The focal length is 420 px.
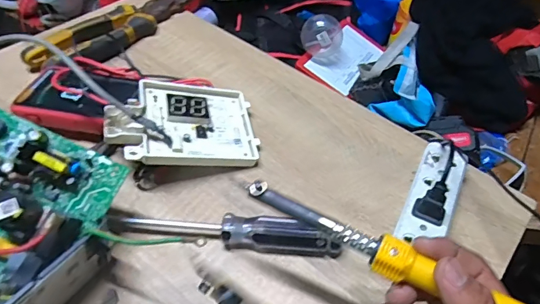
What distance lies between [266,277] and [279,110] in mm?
197

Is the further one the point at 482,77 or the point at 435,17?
the point at 435,17

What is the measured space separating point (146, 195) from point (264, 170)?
111mm

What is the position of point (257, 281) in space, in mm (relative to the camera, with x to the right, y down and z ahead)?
(-9, 105, 344)

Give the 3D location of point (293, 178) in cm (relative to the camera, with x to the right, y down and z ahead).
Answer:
(2.4, 2.6, 41.0)

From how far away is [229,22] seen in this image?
113.2 cm

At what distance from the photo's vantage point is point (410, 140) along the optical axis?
44.4cm

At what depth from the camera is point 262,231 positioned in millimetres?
351

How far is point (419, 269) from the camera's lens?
24.5cm

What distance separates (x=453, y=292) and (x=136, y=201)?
11.16 inches

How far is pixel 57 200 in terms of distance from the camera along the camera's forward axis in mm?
335

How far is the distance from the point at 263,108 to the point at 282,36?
64.2cm

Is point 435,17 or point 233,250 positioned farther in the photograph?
point 435,17

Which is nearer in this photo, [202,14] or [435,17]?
[435,17]

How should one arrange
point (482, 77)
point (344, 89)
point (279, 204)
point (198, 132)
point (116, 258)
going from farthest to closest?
point (344, 89) > point (482, 77) > point (198, 132) > point (116, 258) > point (279, 204)

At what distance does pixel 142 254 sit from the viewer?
14.26 inches

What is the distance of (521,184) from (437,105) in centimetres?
22.1

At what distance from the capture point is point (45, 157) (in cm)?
32.2

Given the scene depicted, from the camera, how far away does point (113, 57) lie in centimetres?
52.9

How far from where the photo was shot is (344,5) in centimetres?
106.6

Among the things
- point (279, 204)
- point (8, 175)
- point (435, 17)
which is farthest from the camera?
point (435, 17)

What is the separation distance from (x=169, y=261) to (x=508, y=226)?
1.008 ft

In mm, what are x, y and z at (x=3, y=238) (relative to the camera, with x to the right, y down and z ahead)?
(-189, 61, 322)
